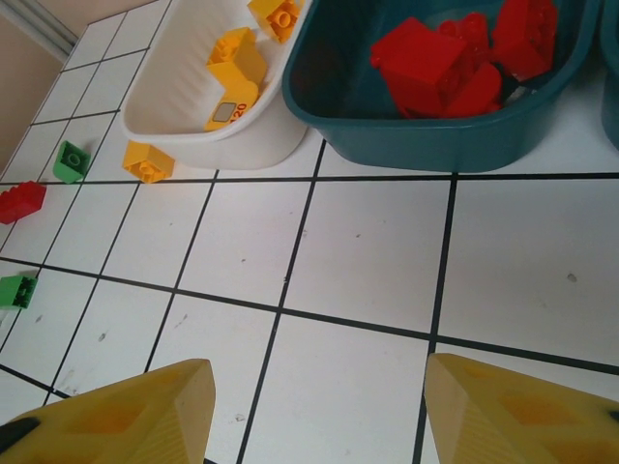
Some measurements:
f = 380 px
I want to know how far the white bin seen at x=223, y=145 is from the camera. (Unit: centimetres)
Roughly 26.9 centimetres

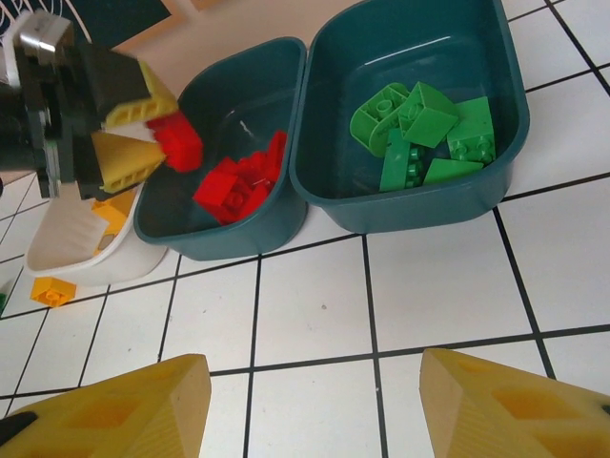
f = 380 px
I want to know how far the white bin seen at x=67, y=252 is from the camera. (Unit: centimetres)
Roughly 44.6 centimetres

